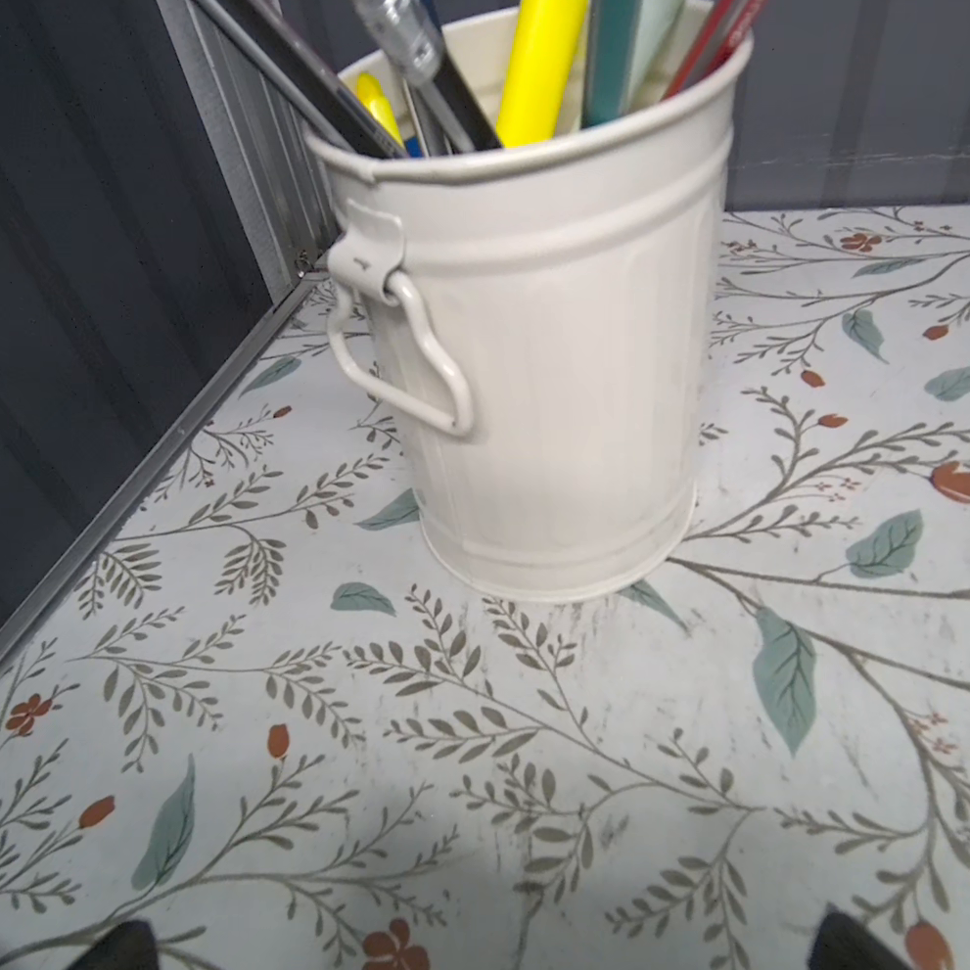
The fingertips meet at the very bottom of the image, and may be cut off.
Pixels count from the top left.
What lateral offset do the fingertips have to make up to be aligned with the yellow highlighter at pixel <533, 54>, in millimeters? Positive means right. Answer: 13
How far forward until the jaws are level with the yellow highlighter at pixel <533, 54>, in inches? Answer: 5.0
